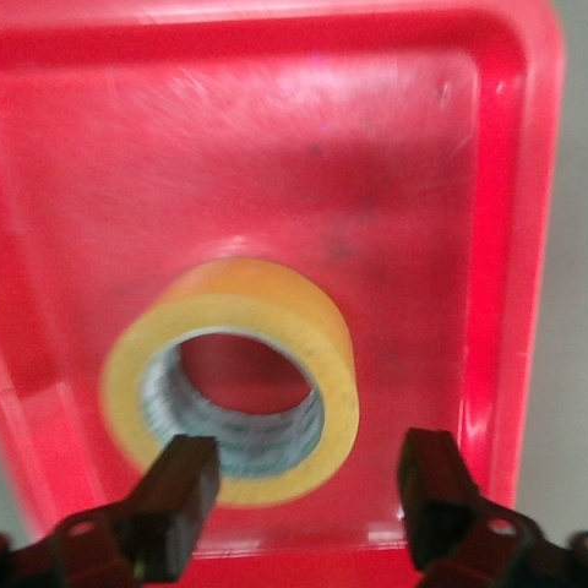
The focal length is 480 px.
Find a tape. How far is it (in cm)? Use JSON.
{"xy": [278, 456], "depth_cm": 23.3}
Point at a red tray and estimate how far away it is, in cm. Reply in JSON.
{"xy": [361, 146], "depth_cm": 21.3}
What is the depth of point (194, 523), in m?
0.111
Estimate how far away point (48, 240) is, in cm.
22.6
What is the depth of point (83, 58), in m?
0.194
